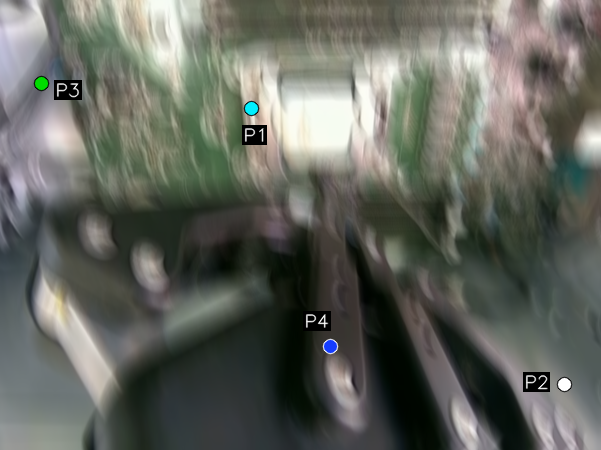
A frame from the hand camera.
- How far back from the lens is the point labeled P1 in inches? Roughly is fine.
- approx. 8 inches
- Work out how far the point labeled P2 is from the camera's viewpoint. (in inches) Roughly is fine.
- approx. 7 inches
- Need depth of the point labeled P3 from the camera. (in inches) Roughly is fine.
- approx. 7 inches
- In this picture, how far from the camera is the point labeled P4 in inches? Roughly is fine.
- approx. 3 inches
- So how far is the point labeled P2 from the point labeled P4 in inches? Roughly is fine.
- approx. 7 inches
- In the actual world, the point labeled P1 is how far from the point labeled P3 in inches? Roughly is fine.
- approx. 4 inches
